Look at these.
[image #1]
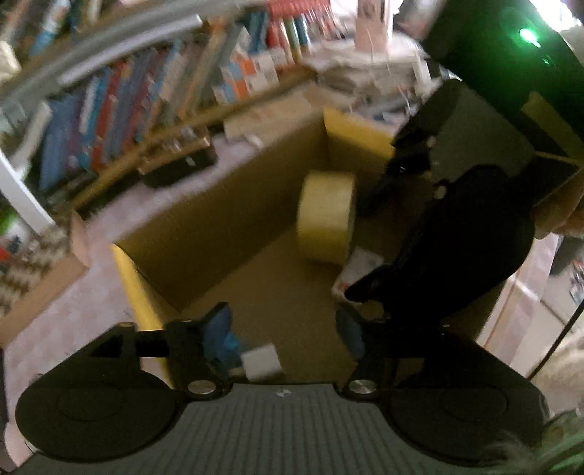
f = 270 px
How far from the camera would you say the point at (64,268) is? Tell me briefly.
It's 30.8 cm away.

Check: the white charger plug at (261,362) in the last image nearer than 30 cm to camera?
yep

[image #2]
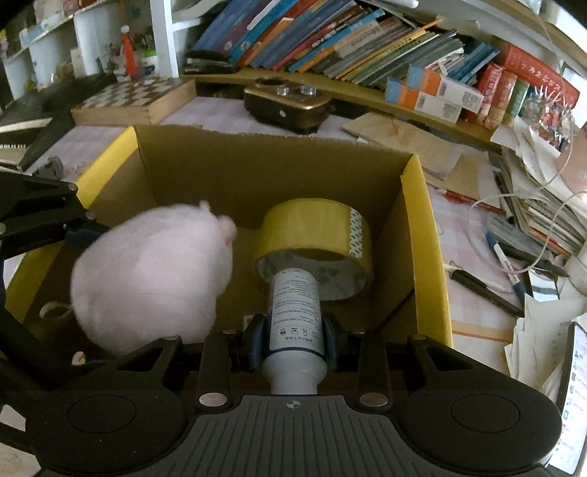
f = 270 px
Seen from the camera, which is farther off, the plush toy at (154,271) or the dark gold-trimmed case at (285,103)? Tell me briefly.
I think the dark gold-trimmed case.

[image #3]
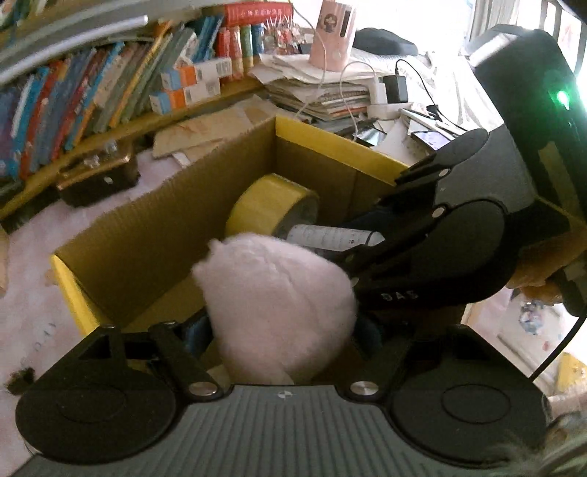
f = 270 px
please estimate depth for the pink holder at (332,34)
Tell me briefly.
It's 42.4 cm away.

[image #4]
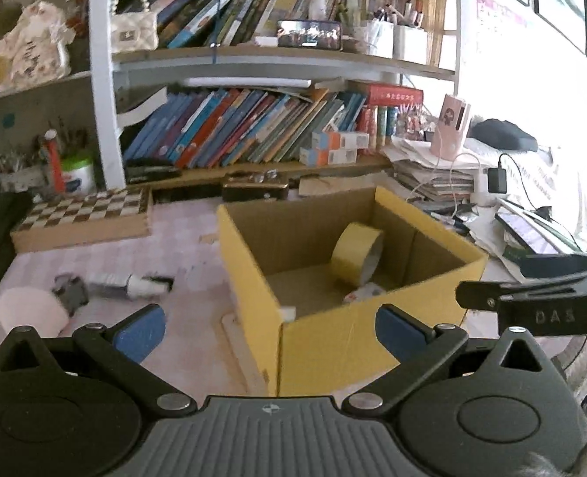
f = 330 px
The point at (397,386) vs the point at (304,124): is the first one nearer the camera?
yep

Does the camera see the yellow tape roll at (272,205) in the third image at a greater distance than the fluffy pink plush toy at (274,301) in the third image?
yep

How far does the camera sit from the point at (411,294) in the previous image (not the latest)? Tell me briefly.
That's 10.2 cm.

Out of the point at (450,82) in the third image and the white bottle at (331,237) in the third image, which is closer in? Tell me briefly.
Going with the white bottle at (331,237) in the third image.

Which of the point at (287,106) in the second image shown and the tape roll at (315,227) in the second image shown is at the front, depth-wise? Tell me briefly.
The tape roll at (315,227) in the second image shown, by the look of it.

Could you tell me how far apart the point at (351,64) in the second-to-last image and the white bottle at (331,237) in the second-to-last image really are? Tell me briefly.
Around 49.9 cm.

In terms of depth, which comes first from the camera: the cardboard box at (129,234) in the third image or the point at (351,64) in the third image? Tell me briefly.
The cardboard box at (129,234) in the third image is closer.

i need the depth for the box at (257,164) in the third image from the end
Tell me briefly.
Around 19.8 cm.

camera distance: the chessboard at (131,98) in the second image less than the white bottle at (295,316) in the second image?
nope

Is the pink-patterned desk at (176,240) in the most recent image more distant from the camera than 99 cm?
nope

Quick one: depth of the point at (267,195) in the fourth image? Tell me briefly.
It's about 63.4 cm away.

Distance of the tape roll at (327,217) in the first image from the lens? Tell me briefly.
Roughly 22.0 cm from the viewpoint.

